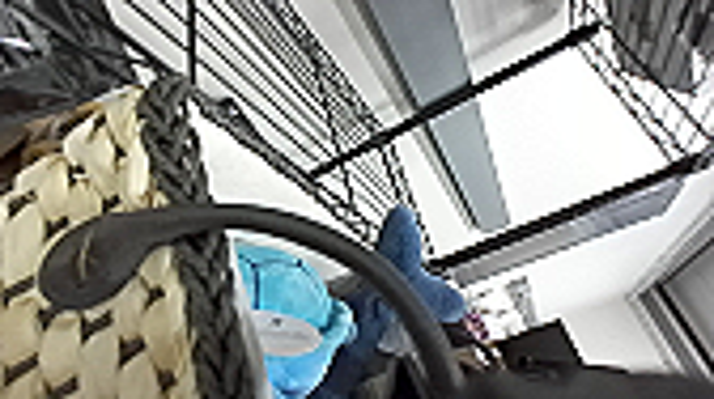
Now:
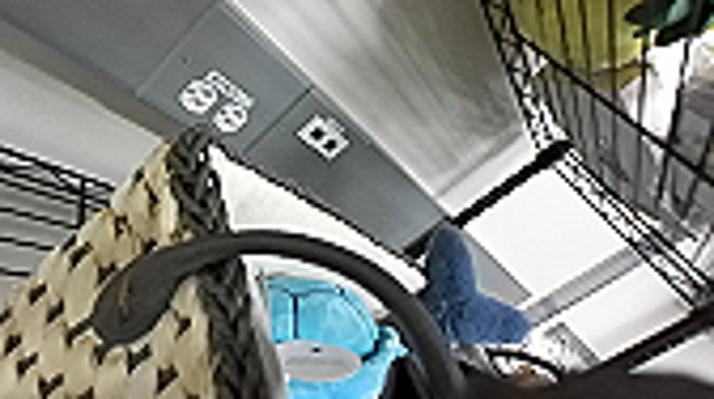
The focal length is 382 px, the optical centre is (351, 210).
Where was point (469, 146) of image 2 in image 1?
[511, 9]
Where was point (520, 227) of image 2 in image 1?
[525, 132]
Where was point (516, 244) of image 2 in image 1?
[515, 153]
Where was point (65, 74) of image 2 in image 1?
out of view
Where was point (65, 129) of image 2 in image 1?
out of view
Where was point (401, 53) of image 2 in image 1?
out of view
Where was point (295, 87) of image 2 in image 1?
out of view
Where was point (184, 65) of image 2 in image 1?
out of view
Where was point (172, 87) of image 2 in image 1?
out of view
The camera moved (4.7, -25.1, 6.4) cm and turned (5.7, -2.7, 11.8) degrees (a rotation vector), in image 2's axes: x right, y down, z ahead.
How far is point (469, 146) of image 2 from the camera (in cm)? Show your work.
Match in image 1: (511, 9)
Lens distortion: small
Without the rotation = (511, 9) rotated by (-5.7, 2.7, -11.8) degrees = (484, 23)
Parallax in y = 23 − 146 = -123 px
Pixels from centre = 23 − 210 = -187 px
Depth = (focal length × move down − pixels from centre × move ahead) / parallax = (382 × (-25.1) − (-187) × 6.4) / (-123) = (-9588.2 − (-1196.8)) / (-123) = -8391.4 / (-123) = 68.2 cm
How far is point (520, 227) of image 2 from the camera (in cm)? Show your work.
Match in image 1: (525, 132)
Lens distortion: small
Without the rotation = (525, 132) rotated by (-5.7, 2.7, -11.8) degrees = (527, 134)
Parallax in y = 134 − 227 = -93 px
Pixels from centre = 134 − 210 = -76 px
Depth = (focal length × move down − pixels from centre × move ahead) / parallax = (382 × (-25.1) − (-76) × 6.4) / (-93) = (-9588.2 − (-486.4)) / (-93) = -9101.8 / (-93) = 97.9 cm
